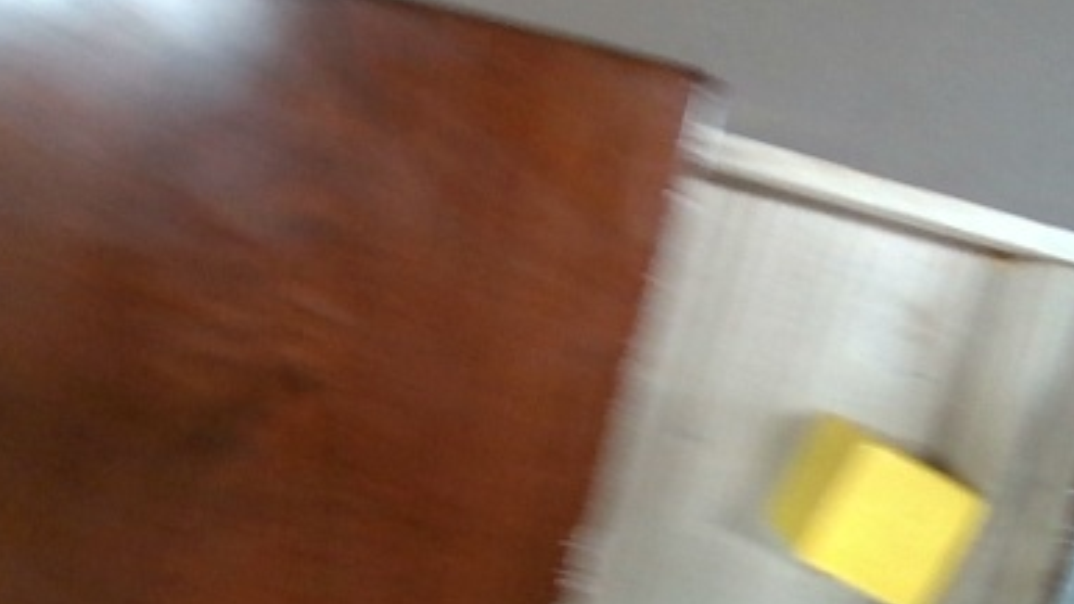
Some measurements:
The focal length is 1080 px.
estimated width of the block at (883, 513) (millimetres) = 75
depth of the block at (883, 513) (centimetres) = 39.9
